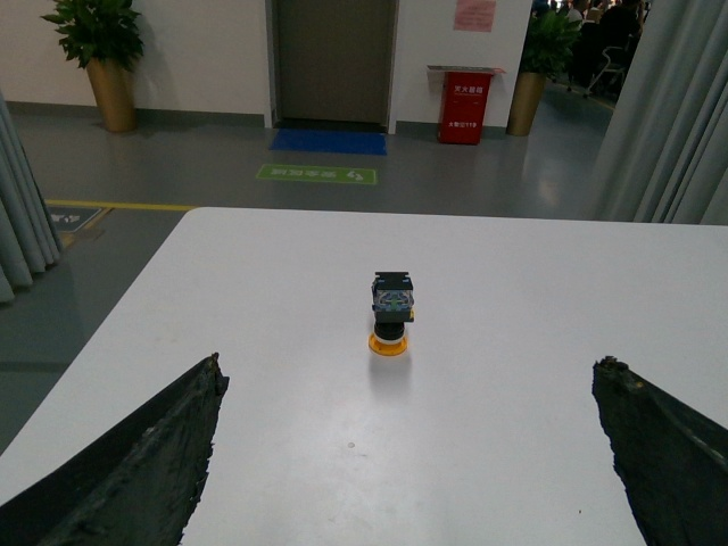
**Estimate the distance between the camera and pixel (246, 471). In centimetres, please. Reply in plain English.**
The range from the camera to pixel (246, 471) is 30.5 centimetres.

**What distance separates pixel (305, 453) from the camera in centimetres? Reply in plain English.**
Pixel (305, 453) is at a depth of 32.1 centimetres.

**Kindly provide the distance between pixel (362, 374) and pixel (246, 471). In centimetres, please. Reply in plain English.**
The Euclidean distance from pixel (362, 374) to pixel (246, 471) measures 12.8 centimetres.

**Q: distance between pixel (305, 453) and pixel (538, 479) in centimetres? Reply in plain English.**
Pixel (305, 453) and pixel (538, 479) are 16.3 centimetres apart.

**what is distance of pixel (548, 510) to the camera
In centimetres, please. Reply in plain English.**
The scene depth at pixel (548, 510) is 29.2 centimetres.

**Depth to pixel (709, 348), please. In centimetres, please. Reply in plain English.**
In this image, the depth of pixel (709, 348) is roughly 45.8 centimetres.

